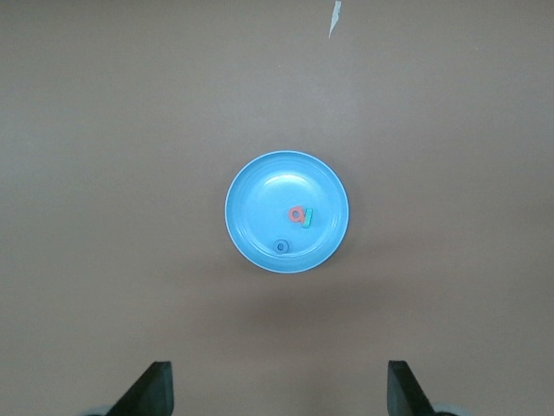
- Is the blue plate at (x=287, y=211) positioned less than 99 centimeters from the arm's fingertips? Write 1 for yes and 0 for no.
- 1
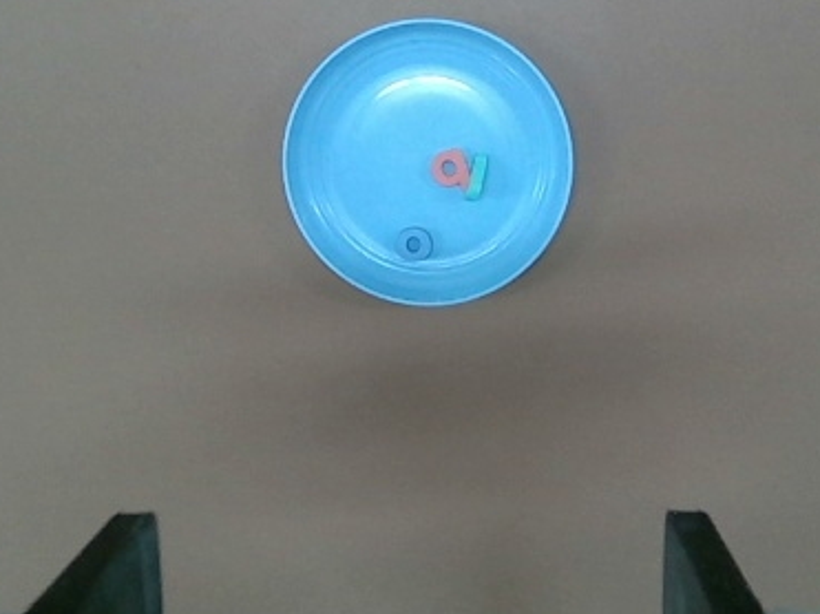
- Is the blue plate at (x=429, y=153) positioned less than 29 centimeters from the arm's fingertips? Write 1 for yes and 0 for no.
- 0
